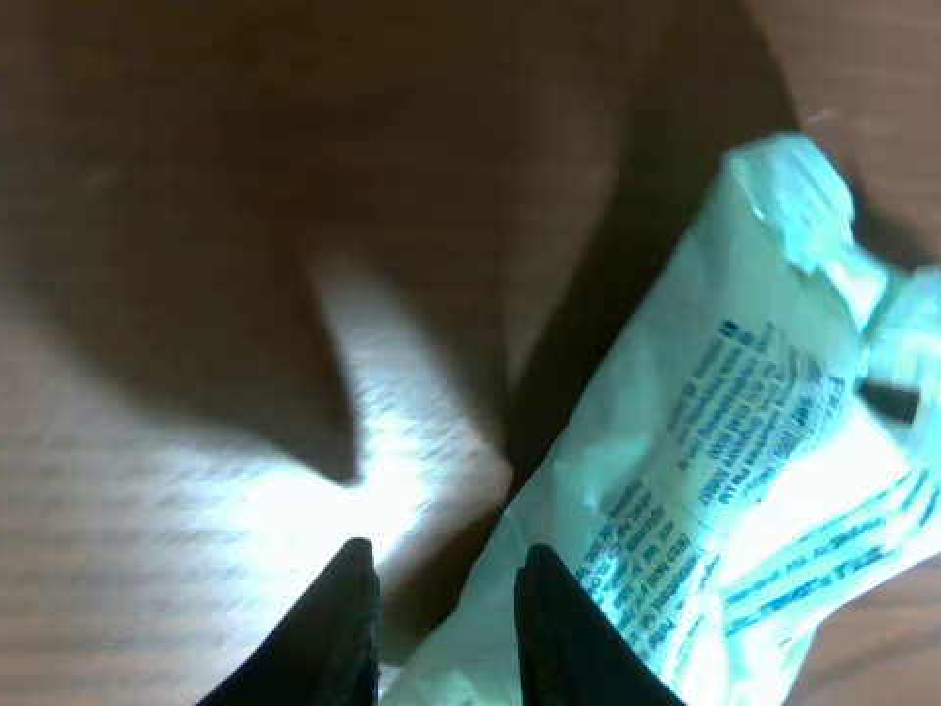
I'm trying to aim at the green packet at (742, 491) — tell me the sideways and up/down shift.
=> Right 4.4cm, up 1.3cm.
